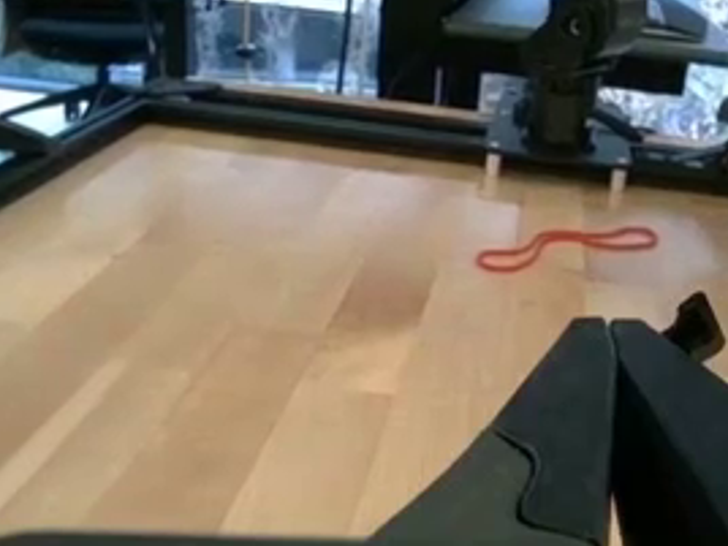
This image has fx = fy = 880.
Q: is the point at (566, 457) nearer to camera compared to the point at (433, 308)
Return a boolean.
A: true
Q: which of the point at (240, 520) and the point at (601, 264) does the camera see from farther away
A: the point at (601, 264)
Q: Let me know the depth of the point at (243, 484).
A: about 37.3 centimeters
Q: In three-dimensional space, how far apart are the point at (134, 237) and the point at (566, 457)?
A: about 54.0 centimeters
Q: Check which of the point at (134, 237) and the point at (126, 419) is farther from the camera.
A: the point at (134, 237)
Q: The point at (601, 264) to the point at (243, 484), how far?
A: about 30.8 centimeters
